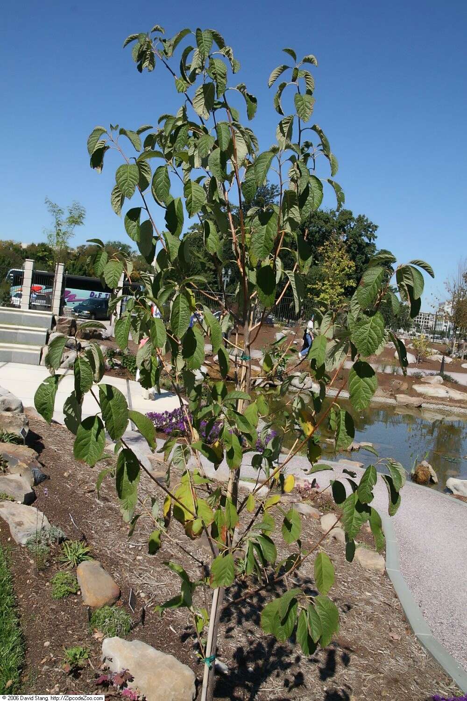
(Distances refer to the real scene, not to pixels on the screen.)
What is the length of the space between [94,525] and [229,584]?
2751 mm

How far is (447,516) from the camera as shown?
22.5 ft

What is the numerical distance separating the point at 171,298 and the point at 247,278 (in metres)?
0.52

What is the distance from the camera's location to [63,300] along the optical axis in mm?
20562

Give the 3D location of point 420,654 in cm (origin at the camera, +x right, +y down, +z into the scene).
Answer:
(127, 206, 369)

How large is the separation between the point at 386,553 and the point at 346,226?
43065mm

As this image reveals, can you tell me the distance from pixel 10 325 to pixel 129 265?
14.0 meters

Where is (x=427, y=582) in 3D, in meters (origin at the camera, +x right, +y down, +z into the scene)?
(1.76, 2.10, 4.92)

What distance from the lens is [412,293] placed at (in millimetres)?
1554

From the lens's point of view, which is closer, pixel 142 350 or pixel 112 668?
pixel 142 350

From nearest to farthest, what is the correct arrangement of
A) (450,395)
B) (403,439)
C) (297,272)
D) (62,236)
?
(297,272) → (403,439) → (450,395) → (62,236)

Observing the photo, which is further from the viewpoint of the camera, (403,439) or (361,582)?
(403,439)

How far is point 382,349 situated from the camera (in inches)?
65.0

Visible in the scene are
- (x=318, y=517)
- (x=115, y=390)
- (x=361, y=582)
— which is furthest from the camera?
(x=318, y=517)

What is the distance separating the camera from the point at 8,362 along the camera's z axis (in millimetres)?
13234

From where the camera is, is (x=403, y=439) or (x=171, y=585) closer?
(x=171, y=585)

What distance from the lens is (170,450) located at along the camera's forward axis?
2449 millimetres

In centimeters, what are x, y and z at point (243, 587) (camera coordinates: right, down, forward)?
(7, 175, 401)

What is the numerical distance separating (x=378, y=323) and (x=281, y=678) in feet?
8.30

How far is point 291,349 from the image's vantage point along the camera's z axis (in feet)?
8.78

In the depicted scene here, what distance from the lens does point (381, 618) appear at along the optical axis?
404 centimetres

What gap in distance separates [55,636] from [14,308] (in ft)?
49.1

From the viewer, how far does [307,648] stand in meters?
1.67
